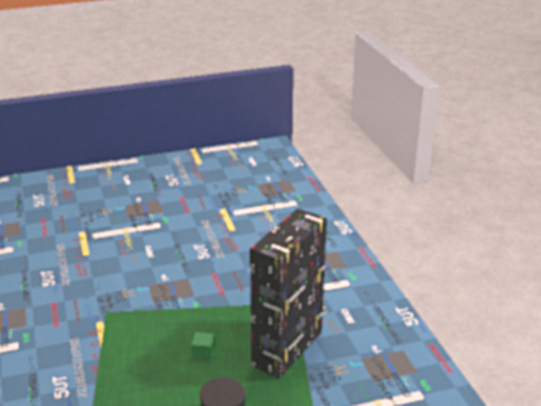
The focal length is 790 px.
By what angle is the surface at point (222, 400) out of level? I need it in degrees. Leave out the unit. 1
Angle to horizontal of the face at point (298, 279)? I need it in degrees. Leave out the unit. 90
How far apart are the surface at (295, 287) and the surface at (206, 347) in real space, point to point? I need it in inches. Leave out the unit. 5.3
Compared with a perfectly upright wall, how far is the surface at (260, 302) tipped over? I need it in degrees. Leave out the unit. 0
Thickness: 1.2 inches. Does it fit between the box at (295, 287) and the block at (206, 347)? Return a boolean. True
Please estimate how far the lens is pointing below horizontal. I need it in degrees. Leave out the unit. 31
